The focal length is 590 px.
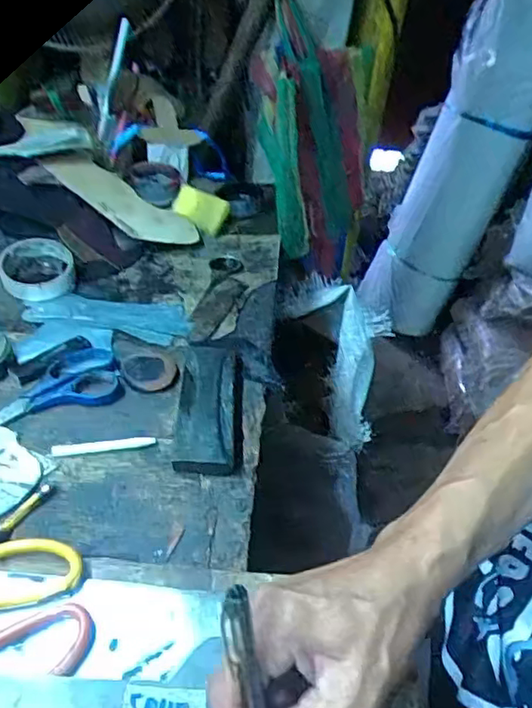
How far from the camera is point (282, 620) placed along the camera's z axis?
27.7 cm

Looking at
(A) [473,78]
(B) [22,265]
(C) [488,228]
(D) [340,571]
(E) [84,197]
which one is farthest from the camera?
(C) [488,228]

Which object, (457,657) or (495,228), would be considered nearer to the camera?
(457,657)

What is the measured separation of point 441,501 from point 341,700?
0.369ft

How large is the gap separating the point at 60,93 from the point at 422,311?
134.2cm

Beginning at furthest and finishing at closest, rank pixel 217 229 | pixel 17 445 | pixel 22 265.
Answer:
pixel 217 229, pixel 22 265, pixel 17 445

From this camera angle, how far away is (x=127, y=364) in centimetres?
58.7

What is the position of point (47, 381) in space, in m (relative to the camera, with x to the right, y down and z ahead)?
(-0.206, 0.026, 0.562)

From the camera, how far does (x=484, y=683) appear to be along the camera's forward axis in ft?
1.345

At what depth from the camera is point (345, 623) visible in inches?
10.96

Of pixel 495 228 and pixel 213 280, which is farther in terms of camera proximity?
pixel 495 228

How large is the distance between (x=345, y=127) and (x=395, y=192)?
1723 mm

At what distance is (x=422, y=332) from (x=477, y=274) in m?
0.257

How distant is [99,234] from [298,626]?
639mm

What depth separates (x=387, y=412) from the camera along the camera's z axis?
184.5 centimetres

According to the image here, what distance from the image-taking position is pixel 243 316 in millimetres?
700

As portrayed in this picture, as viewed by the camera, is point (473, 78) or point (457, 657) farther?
point (473, 78)

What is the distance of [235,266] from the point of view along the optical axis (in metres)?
0.786

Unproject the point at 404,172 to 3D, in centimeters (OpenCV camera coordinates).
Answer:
(57.2, -74.8, 245.0)

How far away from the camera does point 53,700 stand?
12.87 inches

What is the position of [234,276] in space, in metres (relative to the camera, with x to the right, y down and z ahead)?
(-0.041, -0.100, 0.767)

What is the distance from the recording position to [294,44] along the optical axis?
81.6 centimetres

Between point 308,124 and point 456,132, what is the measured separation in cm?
96.6
